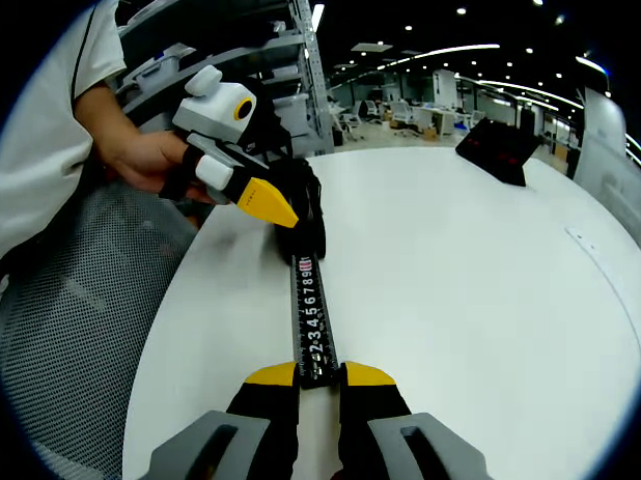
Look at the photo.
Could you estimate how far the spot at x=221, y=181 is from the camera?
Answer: 165 mm
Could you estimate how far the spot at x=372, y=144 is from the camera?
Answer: 3455 mm
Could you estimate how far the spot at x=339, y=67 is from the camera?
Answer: 4480 mm
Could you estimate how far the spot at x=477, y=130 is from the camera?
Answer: 427 mm
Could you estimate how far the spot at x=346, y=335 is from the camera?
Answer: 142 mm
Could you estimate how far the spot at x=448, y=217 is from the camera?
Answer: 237 mm
